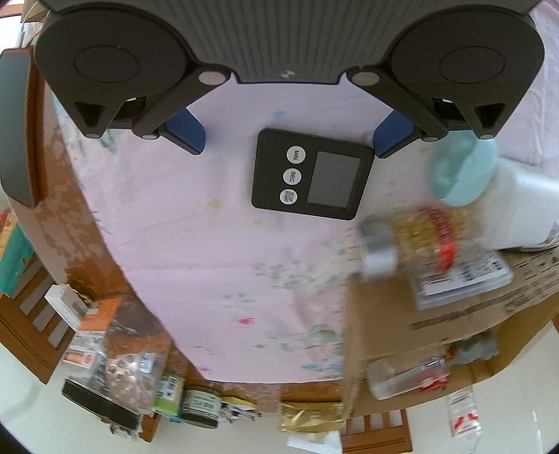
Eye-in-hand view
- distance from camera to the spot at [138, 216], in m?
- It's about 0.180 m away.
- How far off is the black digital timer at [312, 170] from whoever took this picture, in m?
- Somewhere near 0.150 m.
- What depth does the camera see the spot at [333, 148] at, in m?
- The spot at [333, 148] sits about 0.142 m away.
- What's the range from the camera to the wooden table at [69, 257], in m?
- 0.217 m from the camera.
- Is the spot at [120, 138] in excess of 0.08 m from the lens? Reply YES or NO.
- YES
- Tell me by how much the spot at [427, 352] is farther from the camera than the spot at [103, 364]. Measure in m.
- About 0.051 m further away.
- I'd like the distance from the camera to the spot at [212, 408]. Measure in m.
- Roughly 0.363 m.
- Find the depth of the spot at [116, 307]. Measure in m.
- About 0.223 m.
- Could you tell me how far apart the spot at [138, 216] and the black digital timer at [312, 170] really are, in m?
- 0.137 m or so.
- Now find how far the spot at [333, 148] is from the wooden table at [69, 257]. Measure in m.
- I get 0.299 m.
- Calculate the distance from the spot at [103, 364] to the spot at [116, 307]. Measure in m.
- It comes to 0.067 m.
